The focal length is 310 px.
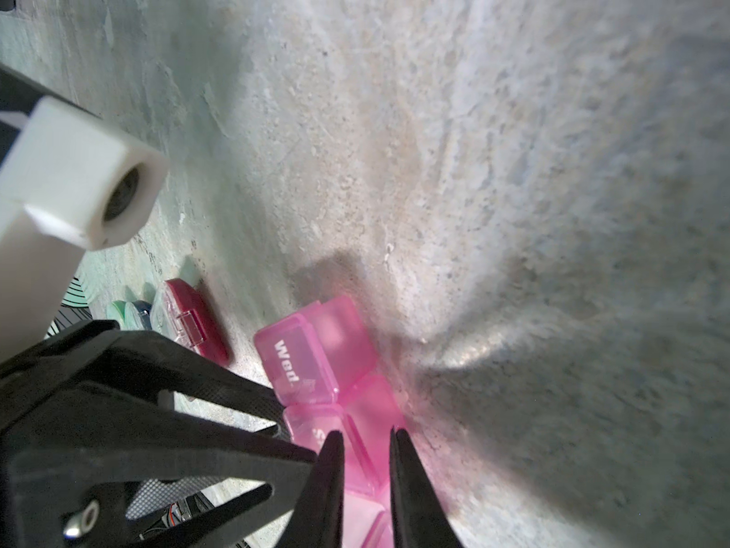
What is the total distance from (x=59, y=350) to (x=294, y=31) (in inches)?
4.95

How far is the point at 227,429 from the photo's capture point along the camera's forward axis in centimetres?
9.8

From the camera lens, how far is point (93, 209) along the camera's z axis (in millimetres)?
78

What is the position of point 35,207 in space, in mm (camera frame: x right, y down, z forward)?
(-82, -16, 74)

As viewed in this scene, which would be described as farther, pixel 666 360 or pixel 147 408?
pixel 147 408

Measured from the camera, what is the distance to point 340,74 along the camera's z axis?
0.294 feet

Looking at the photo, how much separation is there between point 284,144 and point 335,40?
0.120 ft

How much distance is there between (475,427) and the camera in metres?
0.093

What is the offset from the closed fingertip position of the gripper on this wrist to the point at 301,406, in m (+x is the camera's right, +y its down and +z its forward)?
(-0.021, -0.007, 0.012)

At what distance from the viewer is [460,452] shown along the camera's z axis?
0.099 m

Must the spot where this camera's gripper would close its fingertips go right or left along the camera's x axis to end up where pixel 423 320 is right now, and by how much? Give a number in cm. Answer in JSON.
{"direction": "right", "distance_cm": 1.9}

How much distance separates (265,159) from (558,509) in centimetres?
14.1

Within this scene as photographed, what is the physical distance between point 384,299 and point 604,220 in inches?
2.35

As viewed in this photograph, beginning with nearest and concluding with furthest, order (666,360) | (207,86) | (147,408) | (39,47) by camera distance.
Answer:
(666,360), (147,408), (207,86), (39,47)

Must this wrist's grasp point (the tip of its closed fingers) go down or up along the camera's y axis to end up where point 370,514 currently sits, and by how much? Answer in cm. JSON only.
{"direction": "down", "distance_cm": 2.5}

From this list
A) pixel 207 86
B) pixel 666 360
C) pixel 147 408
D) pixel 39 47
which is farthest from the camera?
pixel 39 47

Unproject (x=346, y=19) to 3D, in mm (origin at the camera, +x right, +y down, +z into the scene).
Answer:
(-5, -65, 84)

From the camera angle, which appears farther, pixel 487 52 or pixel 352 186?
pixel 352 186

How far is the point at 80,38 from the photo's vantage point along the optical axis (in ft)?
0.702

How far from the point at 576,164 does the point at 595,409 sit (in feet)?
0.169

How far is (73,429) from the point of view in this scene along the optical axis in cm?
7.6

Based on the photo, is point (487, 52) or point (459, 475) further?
point (459, 475)

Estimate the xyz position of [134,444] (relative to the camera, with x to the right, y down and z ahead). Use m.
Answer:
(-0.061, 0.042, 0.080)

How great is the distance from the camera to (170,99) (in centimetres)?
15.5

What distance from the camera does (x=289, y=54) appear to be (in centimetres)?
9.9

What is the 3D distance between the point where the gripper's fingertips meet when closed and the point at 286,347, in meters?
0.038

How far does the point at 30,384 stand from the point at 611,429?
0.478 feet
